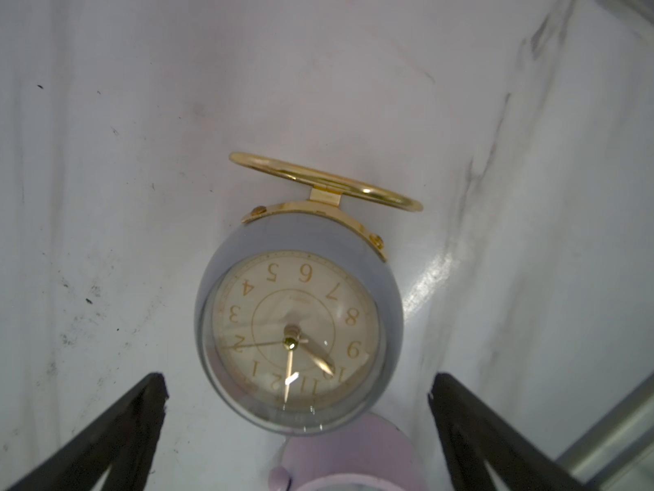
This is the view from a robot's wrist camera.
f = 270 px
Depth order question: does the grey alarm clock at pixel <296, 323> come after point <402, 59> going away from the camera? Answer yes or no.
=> No
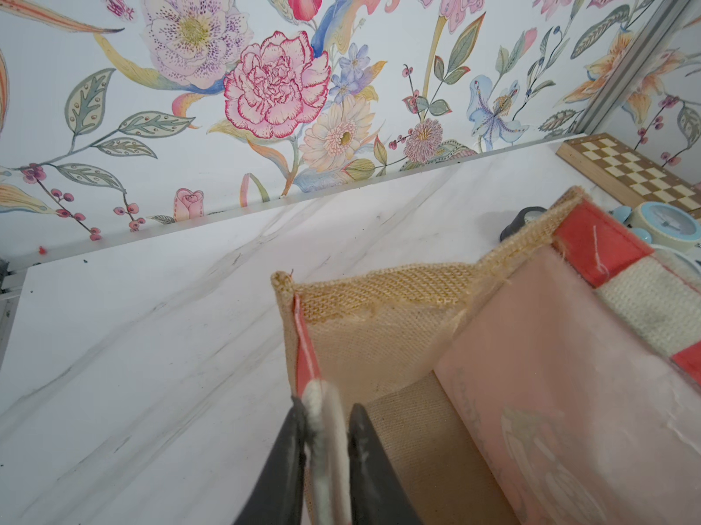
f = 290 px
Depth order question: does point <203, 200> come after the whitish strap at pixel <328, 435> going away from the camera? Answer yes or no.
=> Yes
